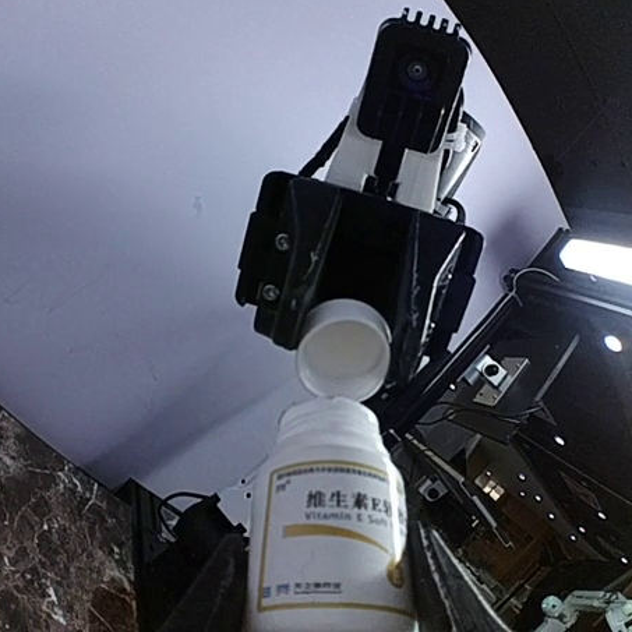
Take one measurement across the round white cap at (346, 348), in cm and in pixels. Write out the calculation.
Actual size ≈ 2.4 cm
Endpoints: (300, 342), (390, 355)
Apparent size = sqrt((390 - 300)^2 + (355 - 342)^2) = 91 px
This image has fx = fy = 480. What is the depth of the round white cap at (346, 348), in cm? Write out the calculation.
Depth = focal length * actual size / apparent size = 480 * 2.4 / 91 = 12.7 cm
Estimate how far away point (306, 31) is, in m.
0.642
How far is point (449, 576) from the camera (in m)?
0.070
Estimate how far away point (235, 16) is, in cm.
60.3
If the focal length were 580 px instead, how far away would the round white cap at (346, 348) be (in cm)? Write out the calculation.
Depth = focal length * actual size / apparent size = 580 * 2.4 / 91 = 15.3 cm
